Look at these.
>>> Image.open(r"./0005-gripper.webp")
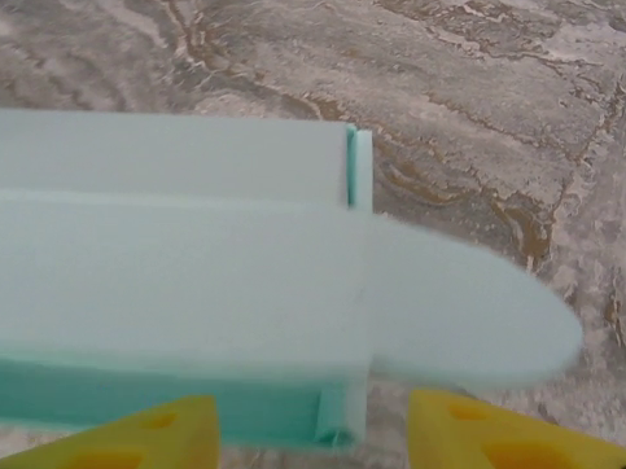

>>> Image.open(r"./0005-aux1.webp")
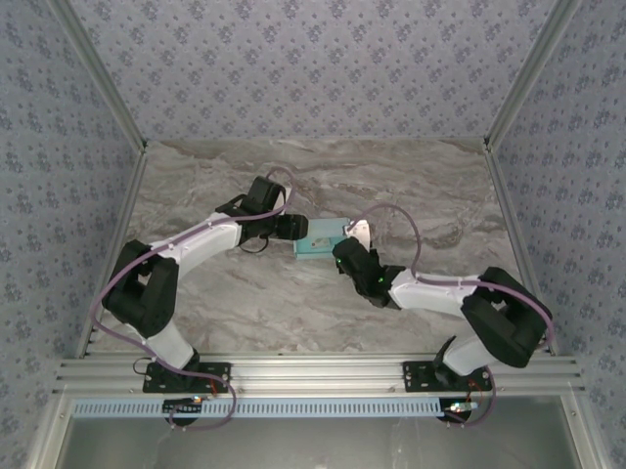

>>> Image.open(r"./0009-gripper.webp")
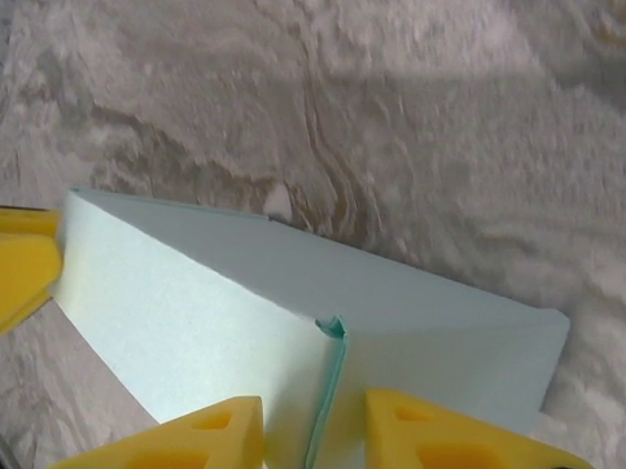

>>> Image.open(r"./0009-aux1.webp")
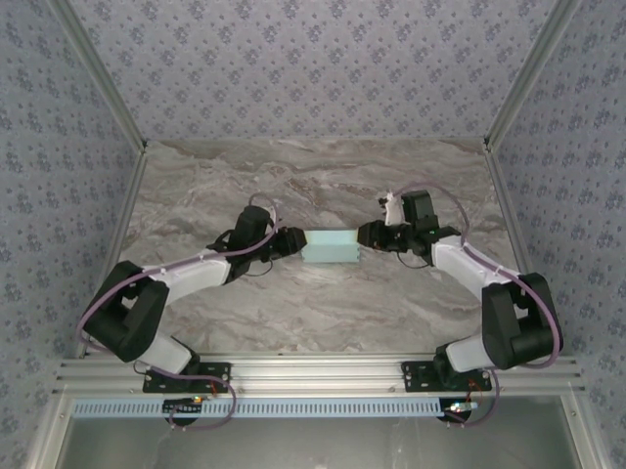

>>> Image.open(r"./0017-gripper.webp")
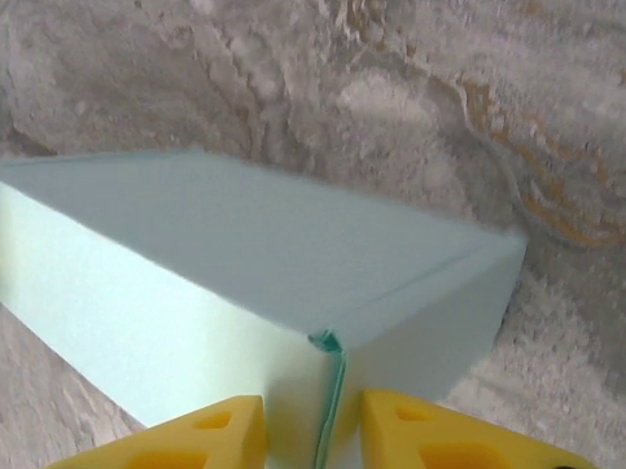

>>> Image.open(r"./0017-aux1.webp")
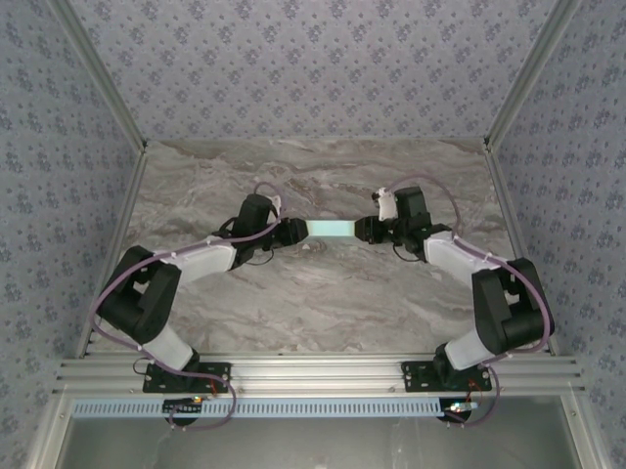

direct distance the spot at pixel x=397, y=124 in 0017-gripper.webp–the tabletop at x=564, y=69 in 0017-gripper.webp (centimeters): 6.6
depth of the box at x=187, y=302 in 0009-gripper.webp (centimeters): 12.1
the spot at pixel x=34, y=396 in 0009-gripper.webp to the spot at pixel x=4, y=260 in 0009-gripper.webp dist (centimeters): 34.6
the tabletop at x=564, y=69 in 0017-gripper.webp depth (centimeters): 18.4
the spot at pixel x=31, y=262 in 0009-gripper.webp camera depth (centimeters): 17.5
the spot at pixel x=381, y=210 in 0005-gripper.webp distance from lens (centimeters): 21.0
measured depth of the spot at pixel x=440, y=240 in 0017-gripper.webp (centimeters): 15.3
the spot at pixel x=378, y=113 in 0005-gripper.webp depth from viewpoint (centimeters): 23.6
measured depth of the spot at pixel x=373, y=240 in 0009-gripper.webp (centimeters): 22.0
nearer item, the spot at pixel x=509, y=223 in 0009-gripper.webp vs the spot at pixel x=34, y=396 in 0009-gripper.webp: spot at pixel x=509, y=223 in 0009-gripper.webp
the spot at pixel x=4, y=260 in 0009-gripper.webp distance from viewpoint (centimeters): 16.9
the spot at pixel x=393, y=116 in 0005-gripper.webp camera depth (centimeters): 23.5
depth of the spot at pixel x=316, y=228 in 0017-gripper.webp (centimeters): 14.7
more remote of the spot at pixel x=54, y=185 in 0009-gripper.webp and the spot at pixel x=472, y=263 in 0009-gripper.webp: spot at pixel x=54, y=185 in 0009-gripper.webp
